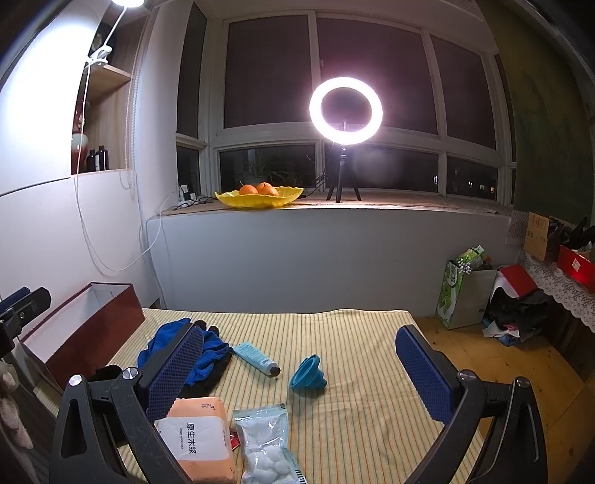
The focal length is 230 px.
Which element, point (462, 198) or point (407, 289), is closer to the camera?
point (407, 289)

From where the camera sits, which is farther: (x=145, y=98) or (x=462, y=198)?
(x=462, y=198)

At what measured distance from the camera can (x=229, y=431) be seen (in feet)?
0.687

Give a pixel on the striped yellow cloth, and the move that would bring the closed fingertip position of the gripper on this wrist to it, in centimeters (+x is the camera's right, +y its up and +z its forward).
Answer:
(353, 365), offset (9.2, -14.3, 22.0)

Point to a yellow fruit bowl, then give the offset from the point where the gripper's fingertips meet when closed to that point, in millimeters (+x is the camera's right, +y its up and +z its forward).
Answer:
(259, 198), offset (-117, 215, 539)

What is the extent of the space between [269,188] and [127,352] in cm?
60.1

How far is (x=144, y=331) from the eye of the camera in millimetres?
416

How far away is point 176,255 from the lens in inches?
29.42

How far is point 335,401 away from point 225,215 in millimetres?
610

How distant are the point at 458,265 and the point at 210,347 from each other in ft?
2.574

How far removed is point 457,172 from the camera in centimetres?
128.4

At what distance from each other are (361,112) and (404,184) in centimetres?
84.7

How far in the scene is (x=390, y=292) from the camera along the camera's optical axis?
77.6cm

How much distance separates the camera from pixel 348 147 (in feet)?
2.454

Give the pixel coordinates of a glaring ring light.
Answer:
(346, 107)

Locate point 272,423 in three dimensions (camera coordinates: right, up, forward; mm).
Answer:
(-32, -207, 233)

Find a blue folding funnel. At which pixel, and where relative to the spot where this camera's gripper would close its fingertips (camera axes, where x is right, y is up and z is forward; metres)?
(308,376), offset (0.013, -0.125, 0.157)

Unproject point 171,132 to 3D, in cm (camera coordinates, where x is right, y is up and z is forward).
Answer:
(-58.0, 57.3, 81.5)

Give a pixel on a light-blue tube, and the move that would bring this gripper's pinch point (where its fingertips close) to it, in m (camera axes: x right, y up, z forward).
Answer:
(256, 357), offset (-0.069, -0.126, 0.217)

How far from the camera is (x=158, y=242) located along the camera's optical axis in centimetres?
73.3

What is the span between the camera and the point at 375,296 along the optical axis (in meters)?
0.780

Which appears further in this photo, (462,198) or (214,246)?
(462,198)
